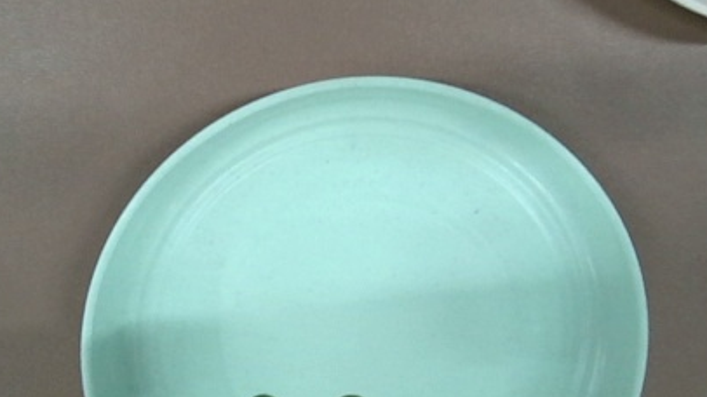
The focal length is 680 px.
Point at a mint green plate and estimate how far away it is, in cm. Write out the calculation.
Position in the image: (387, 242)
Edge pixels: (100, 262), (645, 324)
Apparent span = √((645 − 100)² + (324 − 262)²) = 549 px
True span ≈ 18.9 cm
Depth = focal length × true span / apparent span = 680 × 18.9 / 549 = 23.4 cm
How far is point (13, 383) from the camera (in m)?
0.256
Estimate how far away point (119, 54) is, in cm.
23.4
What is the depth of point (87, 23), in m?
0.231
